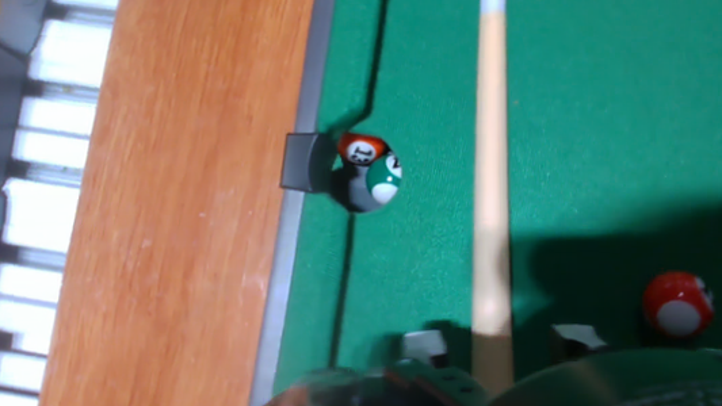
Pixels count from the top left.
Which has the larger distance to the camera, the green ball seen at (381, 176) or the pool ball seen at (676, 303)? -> the green ball
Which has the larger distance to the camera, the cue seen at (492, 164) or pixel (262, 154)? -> pixel (262, 154)
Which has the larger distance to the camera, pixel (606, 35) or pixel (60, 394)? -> pixel (60, 394)
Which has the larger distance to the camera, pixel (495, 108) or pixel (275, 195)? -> pixel (275, 195)
